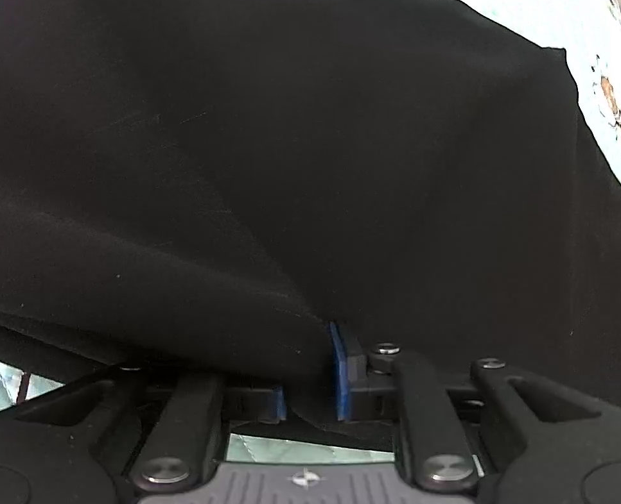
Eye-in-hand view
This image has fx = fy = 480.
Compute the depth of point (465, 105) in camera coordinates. ~8.8in
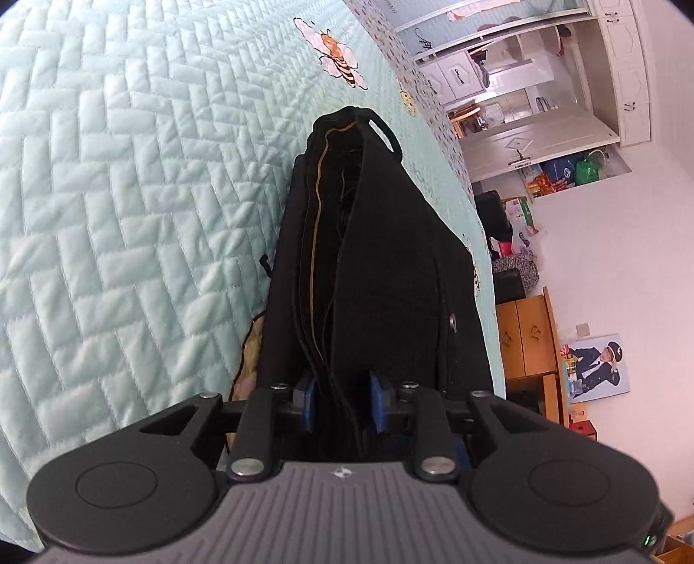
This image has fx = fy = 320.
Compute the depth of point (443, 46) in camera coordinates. ~69.4in
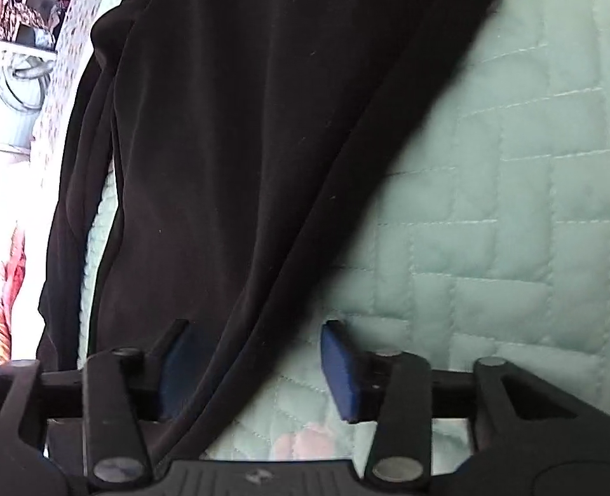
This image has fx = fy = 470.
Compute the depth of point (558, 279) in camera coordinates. ~4.0in
